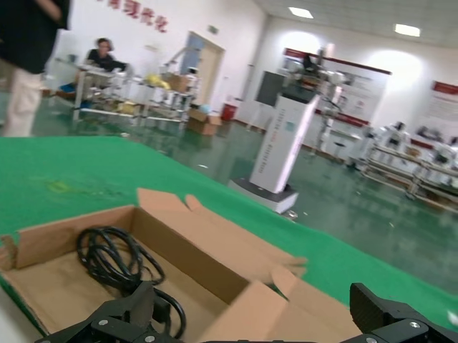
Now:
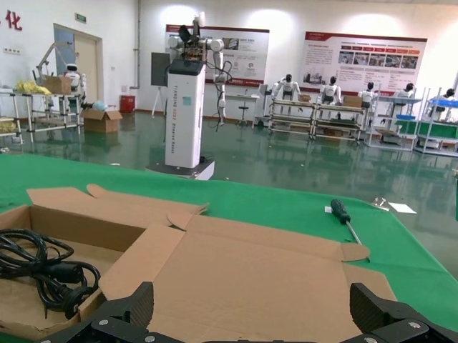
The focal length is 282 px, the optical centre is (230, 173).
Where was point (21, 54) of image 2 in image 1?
[156, 51]
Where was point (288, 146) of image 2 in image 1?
[377, 197]
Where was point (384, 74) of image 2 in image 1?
out of view
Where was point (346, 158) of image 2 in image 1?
[445, 232]
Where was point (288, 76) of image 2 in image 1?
[400, 124]
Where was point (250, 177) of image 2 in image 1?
[329, 220]
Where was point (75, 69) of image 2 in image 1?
[195, 72]
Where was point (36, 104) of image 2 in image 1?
[155, 95]
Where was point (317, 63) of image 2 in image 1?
[438, 118]
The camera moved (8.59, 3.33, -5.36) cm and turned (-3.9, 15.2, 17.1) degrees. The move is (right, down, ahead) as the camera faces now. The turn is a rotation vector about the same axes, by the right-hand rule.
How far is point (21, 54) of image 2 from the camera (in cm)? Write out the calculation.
Match in image 1: (156, 51)
Lens distortion: small
With the camera's turn undone = (156, 51) rotated by (3.9, -15.2, -17.1) degrees = (21, 53)
Shift in y = 53 - 54 = -1 px, too small to triangulate
Depth ~ 471.6 cm
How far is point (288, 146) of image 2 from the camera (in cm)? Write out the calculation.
Match in image 1: (377, 197)
Lens distortion: small
With the camera's turn undone = (377, 197) rotated by (3.9, -15.2, -17.1) degrees = (290, 147)
Shift in x = 290 - 288 = 2 px, too small to triangulate
Depth ~ 516.4 cm
